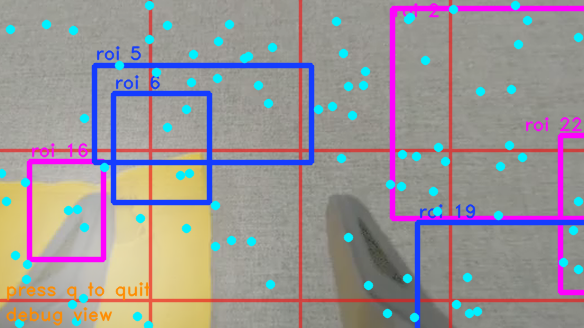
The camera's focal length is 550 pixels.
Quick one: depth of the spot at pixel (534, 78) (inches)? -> about 9.2 inches
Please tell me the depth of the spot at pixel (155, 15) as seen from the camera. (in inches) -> about 10.2 inches
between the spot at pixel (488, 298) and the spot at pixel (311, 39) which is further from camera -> the spot at pixel (311, 39)
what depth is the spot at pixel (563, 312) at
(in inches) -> about 7.0 inches
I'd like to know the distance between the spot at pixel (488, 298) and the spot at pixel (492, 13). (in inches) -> about 5.6 inches
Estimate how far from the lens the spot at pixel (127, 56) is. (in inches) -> about 9.5 inches
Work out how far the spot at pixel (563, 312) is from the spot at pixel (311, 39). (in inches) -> about 5.6 inches
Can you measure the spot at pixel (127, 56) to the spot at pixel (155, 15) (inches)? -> about 1.2 inches
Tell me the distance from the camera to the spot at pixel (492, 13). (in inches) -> about 10.3 inches
